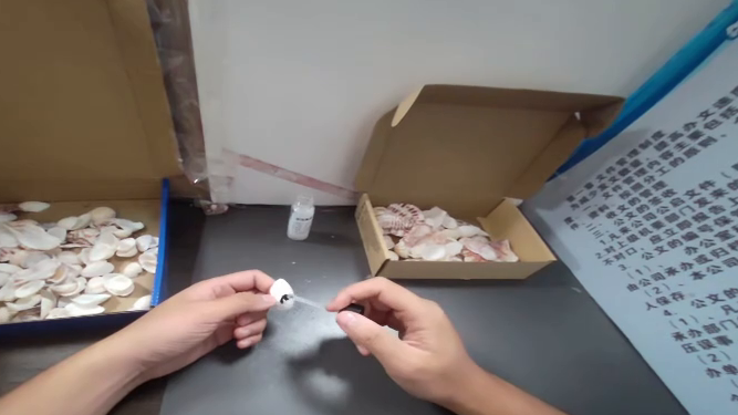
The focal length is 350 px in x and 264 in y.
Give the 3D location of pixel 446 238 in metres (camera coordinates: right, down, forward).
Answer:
(0.083, 0.047, 0.411)

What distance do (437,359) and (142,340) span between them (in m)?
0.18

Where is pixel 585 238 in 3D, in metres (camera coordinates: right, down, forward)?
(0.227, 0.049, 0.432)

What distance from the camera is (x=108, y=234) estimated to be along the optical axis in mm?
293

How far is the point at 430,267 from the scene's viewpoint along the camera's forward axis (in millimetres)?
369

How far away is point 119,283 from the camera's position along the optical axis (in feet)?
0.85

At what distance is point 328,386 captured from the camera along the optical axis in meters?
0.24

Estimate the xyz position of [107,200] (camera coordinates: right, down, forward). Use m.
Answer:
(-0.282, -0.017, 0.342)

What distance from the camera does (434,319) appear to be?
0.22 meters

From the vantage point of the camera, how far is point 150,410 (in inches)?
7.39

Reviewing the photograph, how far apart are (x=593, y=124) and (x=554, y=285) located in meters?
0.21

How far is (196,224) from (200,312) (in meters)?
0.20

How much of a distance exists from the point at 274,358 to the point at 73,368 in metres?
0.14

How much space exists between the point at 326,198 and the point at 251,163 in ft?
0.34

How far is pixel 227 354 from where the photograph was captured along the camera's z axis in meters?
0.24

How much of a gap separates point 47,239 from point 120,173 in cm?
11.3

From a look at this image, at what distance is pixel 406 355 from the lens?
0.643 feet

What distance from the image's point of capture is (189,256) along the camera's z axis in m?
0.32
